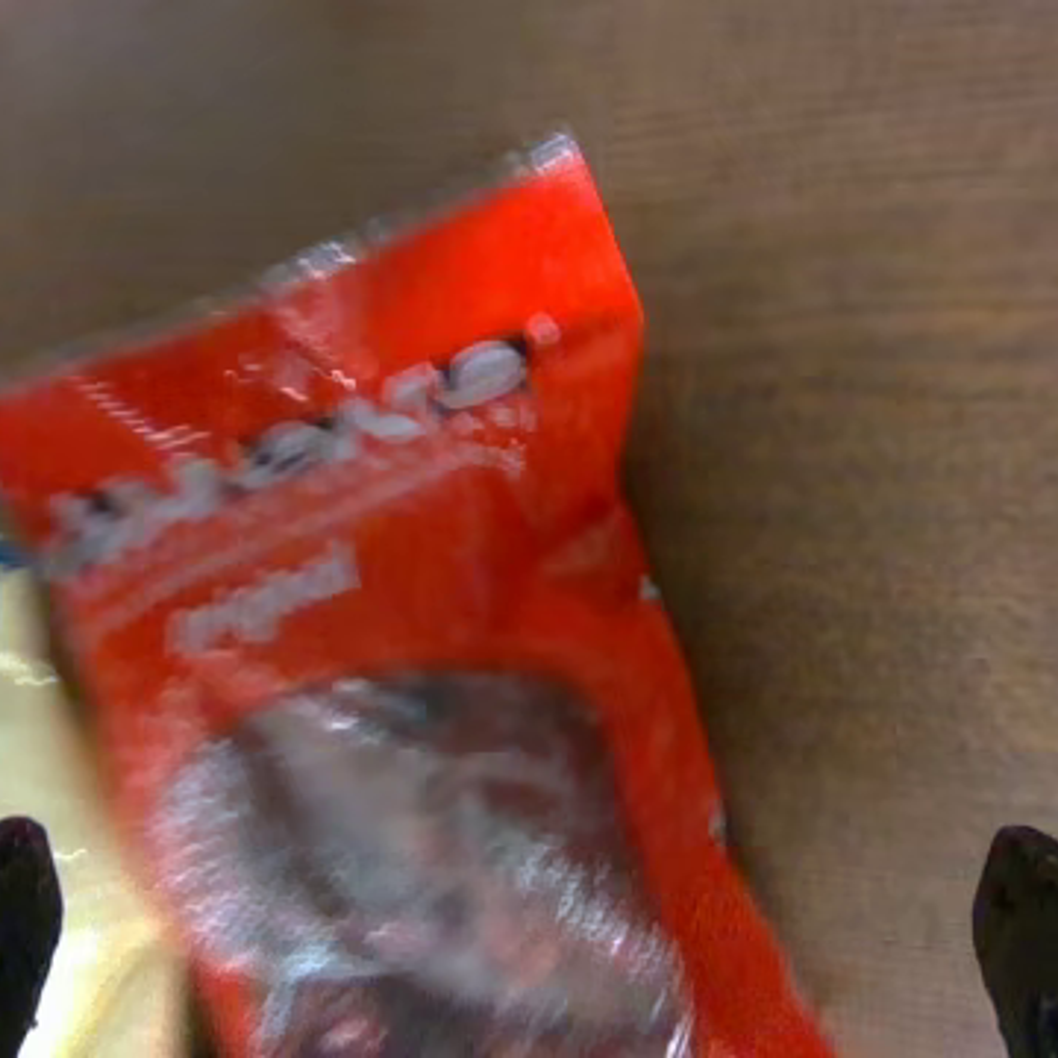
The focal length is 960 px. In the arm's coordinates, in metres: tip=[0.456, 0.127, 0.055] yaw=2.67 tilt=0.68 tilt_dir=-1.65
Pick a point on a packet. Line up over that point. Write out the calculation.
Packet: at (307, 480)
Spot straight below the gripper: (593, 831)
Offset right in the picture: about -0.041 m
Offset up in the picture: about 0.050 m
Picture right, in the arm's axes = (cos(yaw), sin(yaw)) = (cos(2.67), sin(2.67)) = (-0.891, 0.454)
Picture up, in the arm's axes = (-sin(yaw), cos(yaw)) = (-0.454, -0.891)
Move = offset right * picture right + offset up * picture up = -0.041 * (-0.891, 0.454) + 0.050 * (-0.454, -0.891) = (0.014, -0.063) m
New position = tip + move = (0.456, 0.127) + (0.014, -0.063) = (0.470, 0.064) m
Distance to move = sqrt(0.014^2 + (-0.063)^2) = 0.065 m
Lined up before moving (within 0.02 m)? 0.065 >= 0.02, so no
